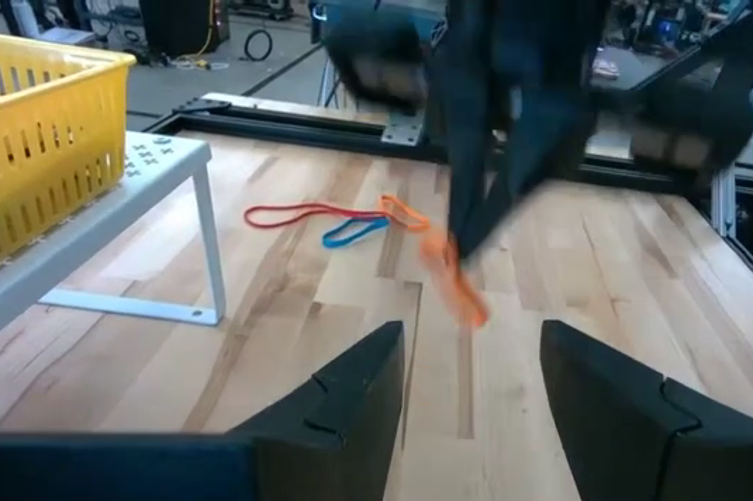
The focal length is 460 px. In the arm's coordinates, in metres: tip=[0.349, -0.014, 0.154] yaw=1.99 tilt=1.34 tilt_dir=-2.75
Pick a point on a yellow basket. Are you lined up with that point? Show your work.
Yellow basket: at (54, 86)
Going straight down, the gripper lands: below the picture
Error right in the picture ≈ -0.152 m
Error up in the picture ≈ 0.089 m
Picture right, in the arm's axes = (cos(yaw), sin(yaw)) = (cos(1.99), sin(1.99)) = (-0.407, 0.913)
Picture up, in the arm's axes = (-sin(yaw), cos(yaw)) = (-0.913, -0.407)
Move = error right * picture right + error up * picture up = -0.152 * (-0.407, 0.913) + 0.089 * (-0.913, -0.407) = (-0.019, -0.175) m
Goal = tip + move = (0.349, -0.014) + (-0.019, -0.175) = (0.330, -0.189) m
Distance to move = sqrt((-0.019)^2 + (-0.175)^2) = 0.176 m
Lined up (within 0.02 m)? 0.176 >= 0.02, so no
